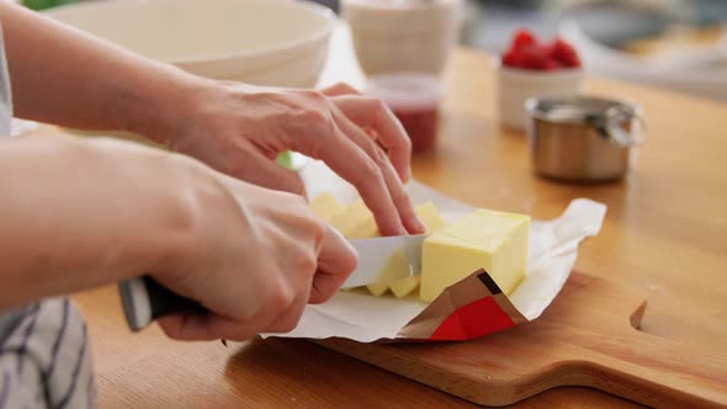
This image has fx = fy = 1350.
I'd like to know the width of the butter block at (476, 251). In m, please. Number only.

0.059

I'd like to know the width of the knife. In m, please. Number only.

0.030

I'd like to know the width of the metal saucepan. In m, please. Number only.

0.097

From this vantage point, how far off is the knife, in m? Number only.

0.907

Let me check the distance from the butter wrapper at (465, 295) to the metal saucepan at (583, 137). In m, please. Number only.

0.342

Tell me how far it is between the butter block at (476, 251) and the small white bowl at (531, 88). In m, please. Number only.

0.415

